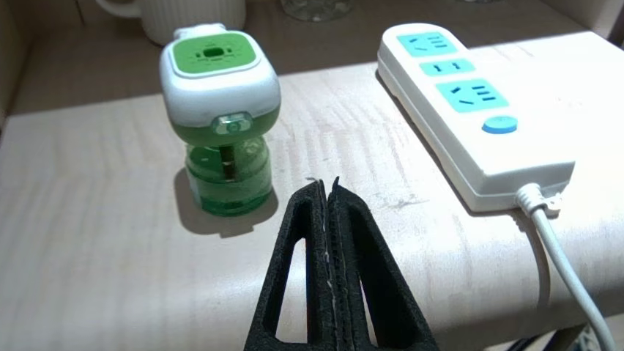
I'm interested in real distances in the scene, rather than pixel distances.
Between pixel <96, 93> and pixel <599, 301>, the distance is 34 cm.
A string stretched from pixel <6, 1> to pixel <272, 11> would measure 21 cm.
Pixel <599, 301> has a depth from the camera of 25 cm.
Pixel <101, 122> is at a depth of 31 cm.
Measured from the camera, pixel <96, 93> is 34 cm away.
